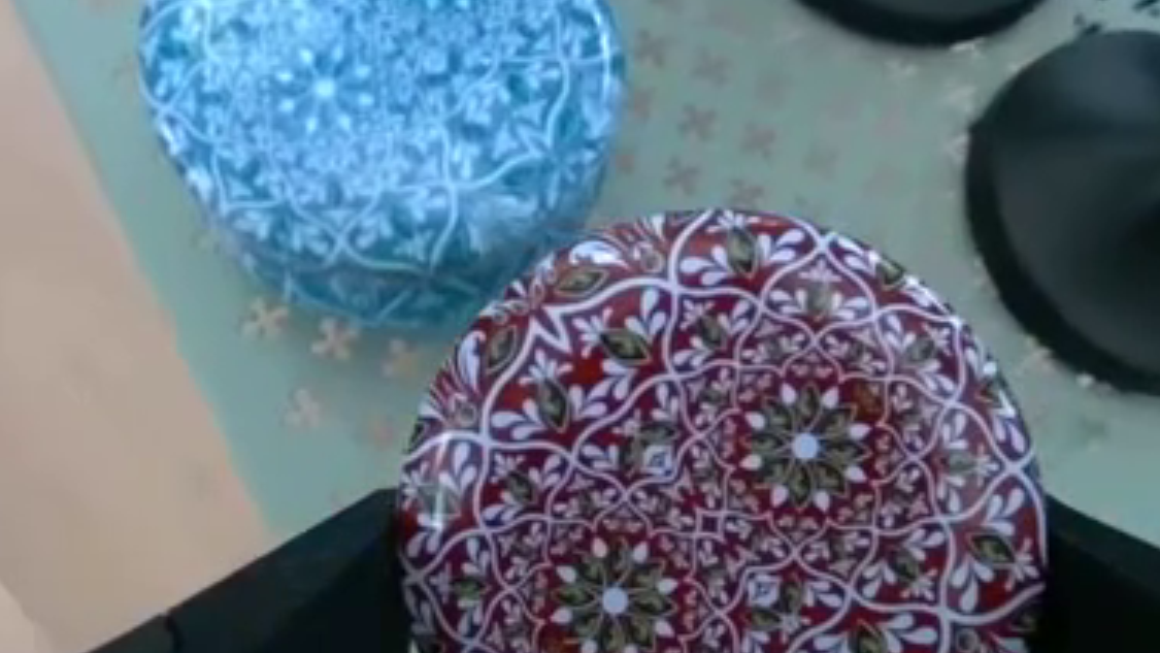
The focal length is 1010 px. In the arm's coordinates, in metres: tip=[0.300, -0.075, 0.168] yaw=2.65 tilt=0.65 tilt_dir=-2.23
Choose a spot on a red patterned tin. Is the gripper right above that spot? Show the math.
Red patterned tin: at (719, 524)
Spot straight below the gripper: (721, 535)
Gap right in the picture ≈ -0.005 m
Gap up in the picture ≈ -0.001 m
Picture right, in the arm's axes = (cos(yaw), sin(yaw)) = (cos(2.65), sin(2.65)) = (-0.882, 0.472)
Picture up, in the arm's axes = (-sin(yaw), cos(yaw)) = (-0.472, -0.882)
Move = gap right · picture right + gap up · picture up = -0.005 · (-0.882, 0.472) + (-0.001) · (-0.472, -0.882) = (0.005, -0.001) m
Target = tip + move = (0.300, -0.075) + (0.005, -0.001) = (0.305, -0.076) m
Distance to move = √(0.005² + (-0.001)²) = 0.005 m
Lined up (within 0.02 m)? 0.005 < 0.02, so yes
